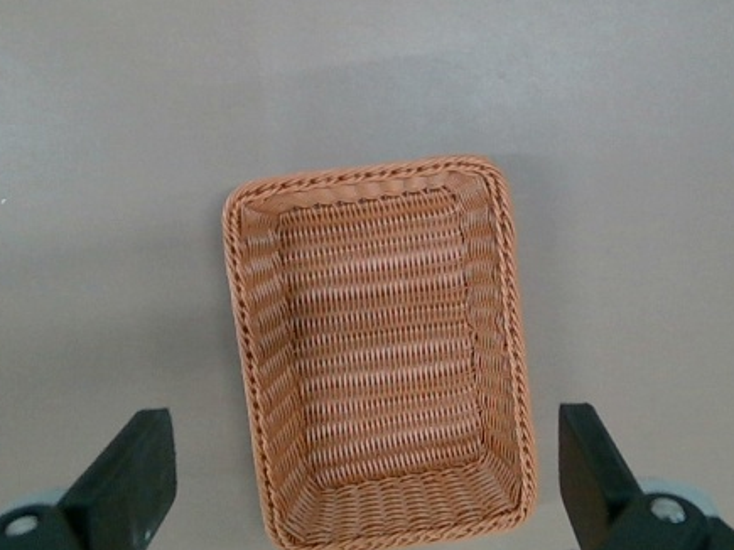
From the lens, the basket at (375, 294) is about 61.3 cm away.
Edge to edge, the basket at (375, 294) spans 24.1 cm.
